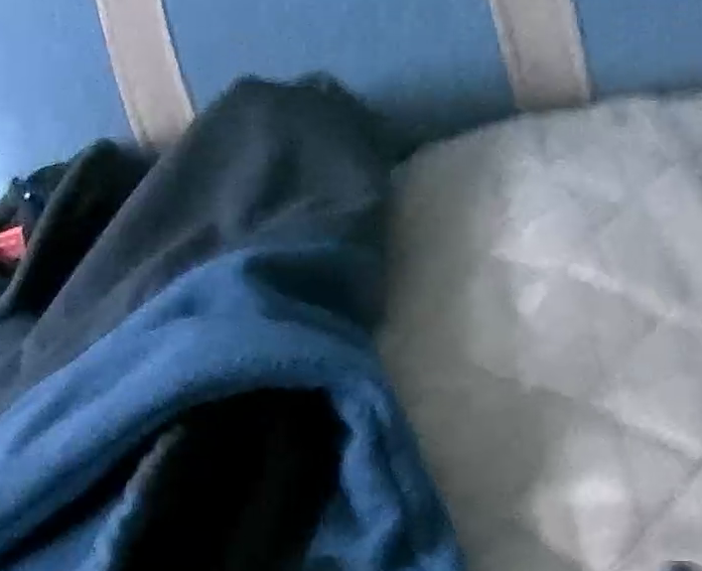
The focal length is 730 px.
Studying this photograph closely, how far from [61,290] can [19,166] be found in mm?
167

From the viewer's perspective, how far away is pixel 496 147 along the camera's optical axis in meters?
0.361

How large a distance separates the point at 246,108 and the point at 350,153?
0.051 metres

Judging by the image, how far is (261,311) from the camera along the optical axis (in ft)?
0.766

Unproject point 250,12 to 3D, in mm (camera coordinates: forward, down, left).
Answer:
(395, -153, 61)

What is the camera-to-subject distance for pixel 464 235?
12.43 inches

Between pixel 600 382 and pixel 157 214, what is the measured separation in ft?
0.689

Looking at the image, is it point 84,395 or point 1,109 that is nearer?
point 84,395

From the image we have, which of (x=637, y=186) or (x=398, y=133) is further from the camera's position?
(x=398, y=133)

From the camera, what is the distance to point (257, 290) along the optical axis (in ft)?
0.823

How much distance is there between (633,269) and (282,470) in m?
0.148

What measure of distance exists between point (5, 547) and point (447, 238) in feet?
0.709

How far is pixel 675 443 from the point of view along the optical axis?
0.654ft

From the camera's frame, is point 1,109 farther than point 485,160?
Yes

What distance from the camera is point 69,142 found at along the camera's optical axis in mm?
454

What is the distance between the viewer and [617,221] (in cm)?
28.4

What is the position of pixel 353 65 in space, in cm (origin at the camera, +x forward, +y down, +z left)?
(39.5, -12.1, 0.2)

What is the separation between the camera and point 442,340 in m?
0.273

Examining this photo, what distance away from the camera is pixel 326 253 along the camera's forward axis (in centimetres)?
28.4

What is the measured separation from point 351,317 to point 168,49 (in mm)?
228

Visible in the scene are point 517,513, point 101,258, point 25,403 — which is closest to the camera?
point 517,513

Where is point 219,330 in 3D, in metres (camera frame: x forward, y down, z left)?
(0.217, 0.012, 0.039)

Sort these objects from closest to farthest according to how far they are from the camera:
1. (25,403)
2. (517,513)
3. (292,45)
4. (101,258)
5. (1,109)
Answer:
(517,513), (25,403), (101,258), (292,45), (1,109)
